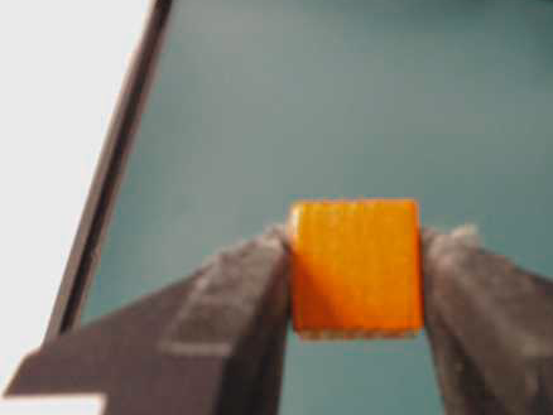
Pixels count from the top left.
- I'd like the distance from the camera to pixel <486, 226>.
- Close to 33.0 centimeters.
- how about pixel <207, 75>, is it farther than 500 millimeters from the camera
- No
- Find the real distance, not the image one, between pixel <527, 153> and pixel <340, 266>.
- Straight line: 22.4 centimeters.
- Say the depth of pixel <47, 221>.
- Roughly 35.9 centimeters.
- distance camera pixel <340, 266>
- Pixel <340, 266> sits about 13.8 centimeters away.
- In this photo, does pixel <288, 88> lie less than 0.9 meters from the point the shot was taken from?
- Yes
